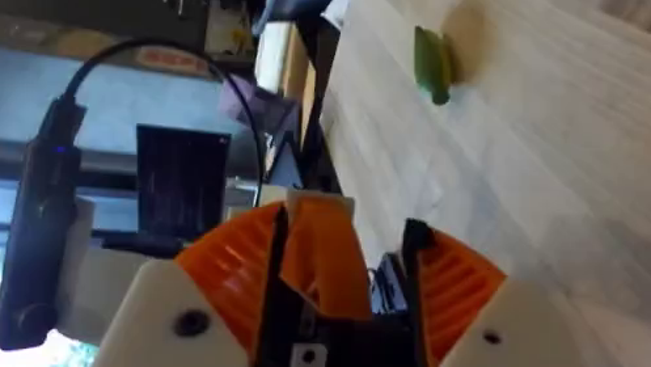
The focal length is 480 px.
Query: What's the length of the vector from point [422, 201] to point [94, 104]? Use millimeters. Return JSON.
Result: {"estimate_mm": 3014}
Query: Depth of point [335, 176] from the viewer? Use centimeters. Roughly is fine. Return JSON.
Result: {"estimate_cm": 75}
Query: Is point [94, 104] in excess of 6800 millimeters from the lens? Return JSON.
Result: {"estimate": false}
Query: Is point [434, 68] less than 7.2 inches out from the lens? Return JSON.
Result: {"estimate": false}
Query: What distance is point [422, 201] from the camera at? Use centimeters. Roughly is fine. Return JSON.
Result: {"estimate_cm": 46}
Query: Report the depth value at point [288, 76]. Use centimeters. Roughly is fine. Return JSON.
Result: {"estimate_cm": 171}
